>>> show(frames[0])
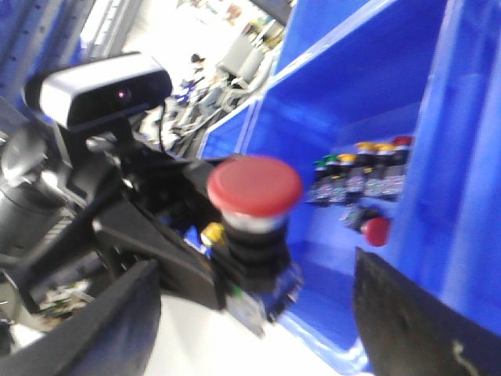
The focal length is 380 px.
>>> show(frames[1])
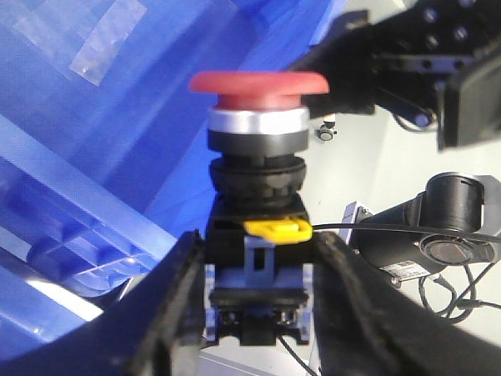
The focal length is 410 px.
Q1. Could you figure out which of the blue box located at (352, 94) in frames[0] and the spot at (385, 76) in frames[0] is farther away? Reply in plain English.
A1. The blue box located at (352, 94) in frames[0] is further away.

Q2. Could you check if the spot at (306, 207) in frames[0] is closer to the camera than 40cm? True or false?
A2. False.

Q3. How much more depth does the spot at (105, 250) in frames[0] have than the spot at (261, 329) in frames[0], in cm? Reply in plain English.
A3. Around 3.0cm deeper.

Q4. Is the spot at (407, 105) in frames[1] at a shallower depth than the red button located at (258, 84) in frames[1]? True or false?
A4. False.

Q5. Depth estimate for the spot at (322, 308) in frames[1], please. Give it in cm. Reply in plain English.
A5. It's about 11.6cm away.

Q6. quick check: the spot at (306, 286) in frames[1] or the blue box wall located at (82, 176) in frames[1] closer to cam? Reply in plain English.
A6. The spot at (306, 286) in frames[1] is nearer the lens.

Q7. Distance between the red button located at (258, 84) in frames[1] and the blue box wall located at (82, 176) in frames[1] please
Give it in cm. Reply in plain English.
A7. I get 12.3cm.

